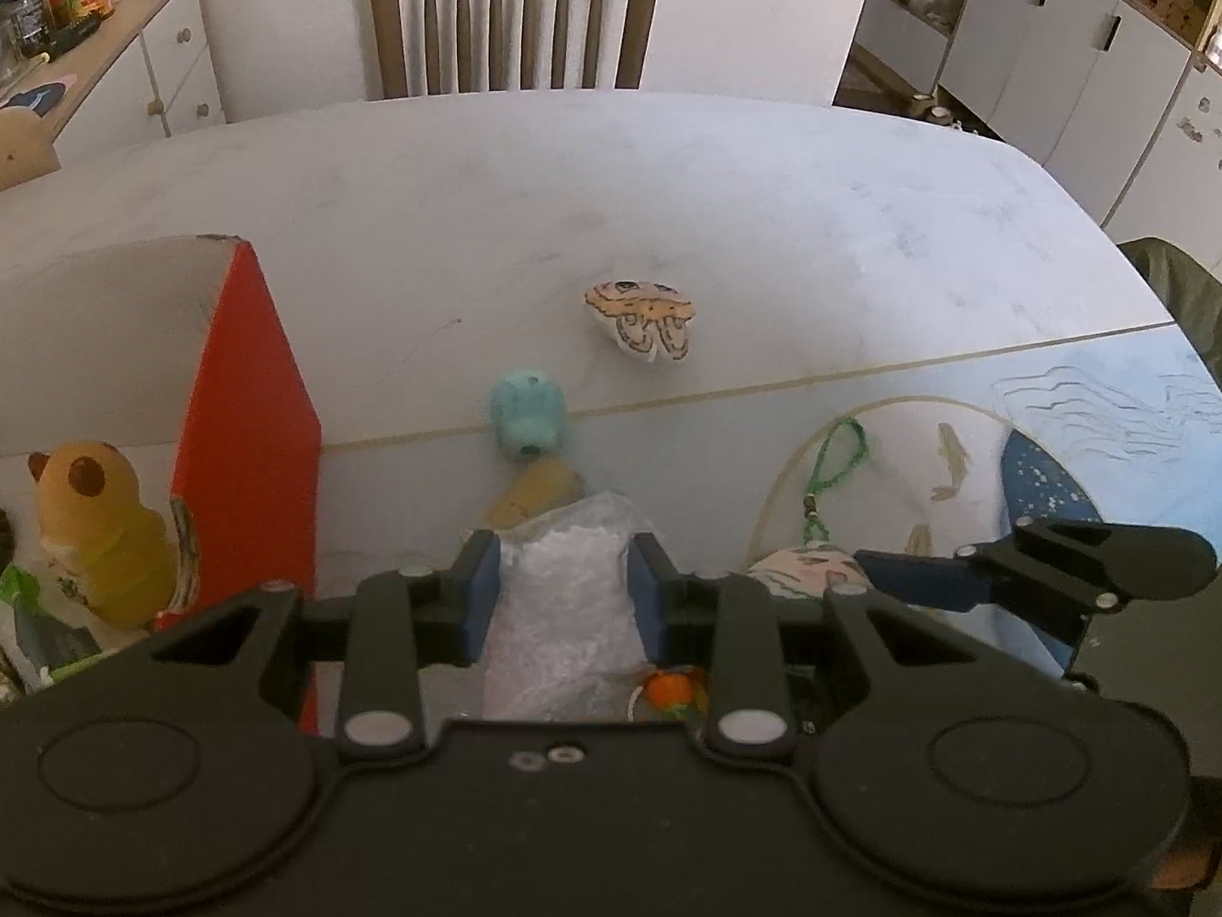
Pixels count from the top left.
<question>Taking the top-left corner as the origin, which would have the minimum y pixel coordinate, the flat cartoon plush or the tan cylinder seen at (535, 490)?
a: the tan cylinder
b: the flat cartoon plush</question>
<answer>b</answer>
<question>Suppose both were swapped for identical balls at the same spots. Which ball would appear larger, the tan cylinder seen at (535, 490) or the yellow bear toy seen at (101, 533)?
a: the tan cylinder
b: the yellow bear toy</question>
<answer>b</answer>
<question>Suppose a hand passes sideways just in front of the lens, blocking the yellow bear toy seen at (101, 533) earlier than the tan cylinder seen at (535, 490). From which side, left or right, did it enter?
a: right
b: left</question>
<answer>b</answer>
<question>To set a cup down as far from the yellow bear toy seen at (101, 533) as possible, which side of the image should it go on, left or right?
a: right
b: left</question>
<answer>a</answer>
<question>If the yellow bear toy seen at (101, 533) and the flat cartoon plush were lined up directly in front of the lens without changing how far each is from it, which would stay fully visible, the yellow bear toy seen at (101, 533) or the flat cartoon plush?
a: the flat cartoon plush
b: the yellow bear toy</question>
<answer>b</answer>
